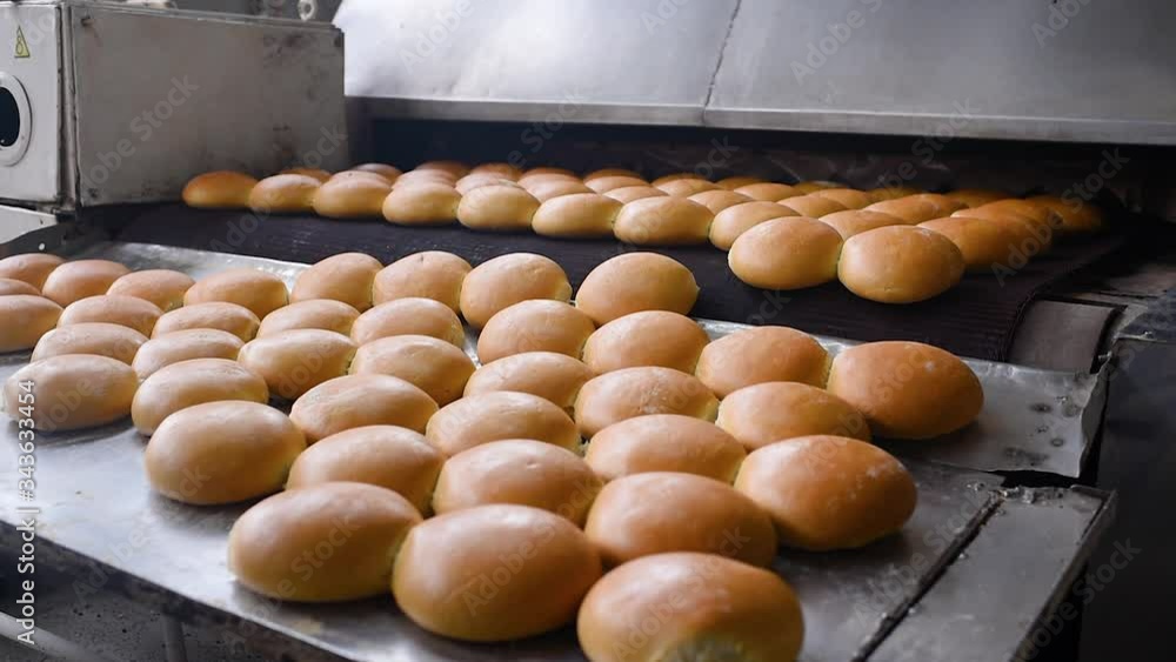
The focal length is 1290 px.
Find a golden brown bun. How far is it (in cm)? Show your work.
Pixel: (493, 573)
Edges: (392, 580), (599, 566)
Span in the image = √((599 - 392)² + (580 - 566)²) = 207 px
Physical span ≈ 12.0 cm
Depth = focal length · physical span / span in the image = 1290 · 12.0 / 207 = 74.8 cm
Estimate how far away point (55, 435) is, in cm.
102.6
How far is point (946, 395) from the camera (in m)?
0.96
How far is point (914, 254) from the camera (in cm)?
108.7
